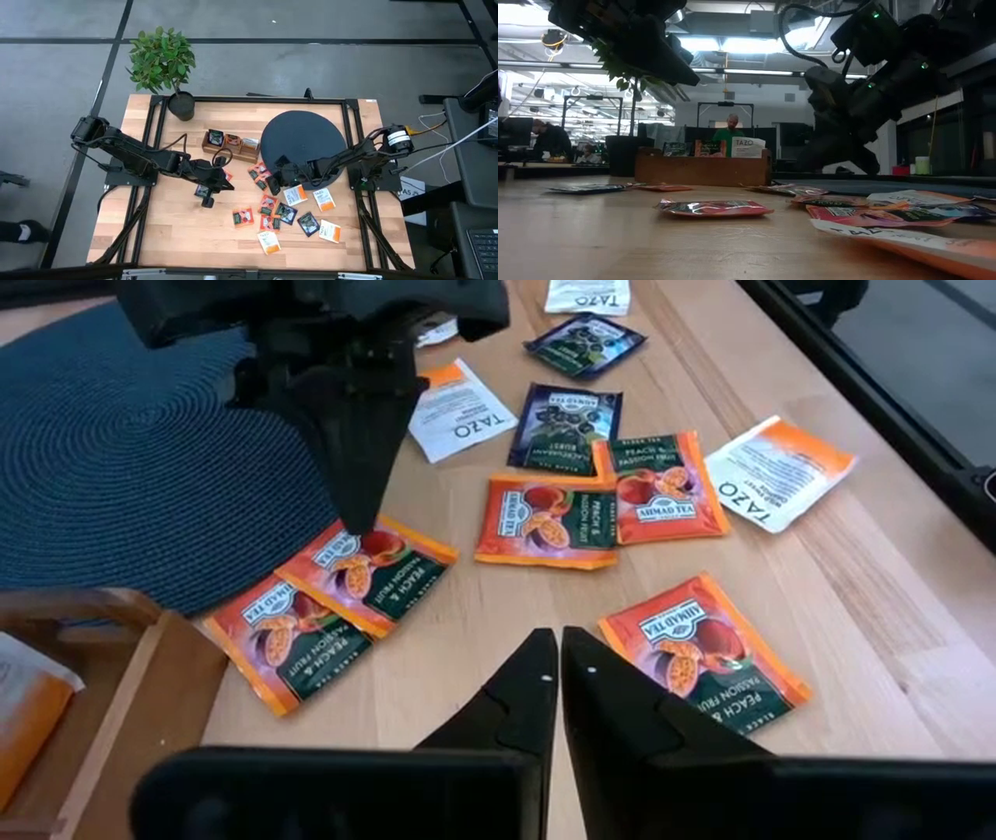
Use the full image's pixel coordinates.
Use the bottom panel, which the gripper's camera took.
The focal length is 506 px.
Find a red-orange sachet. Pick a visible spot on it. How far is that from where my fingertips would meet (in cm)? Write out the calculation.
Where the fingertips would meet: pixel (548, 652), depth ≈ 11.0 cm
Red-orange sachet: pixel (702, 645), depth ≈ 23.5 cm
Forward = object depth − fingertip depth = 23.5 − 11.0 = 12.5 cm
Right of the fingertips ≈ 8.4 cm
Down from the fingertips ≈ 1.9 cm
Distance = √(forward² + right² + down²) = √(12.5² + 8.4² + 1.9²) = 15.2 cm
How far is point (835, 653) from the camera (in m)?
0.235
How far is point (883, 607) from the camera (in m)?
0.247
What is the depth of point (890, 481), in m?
0.292
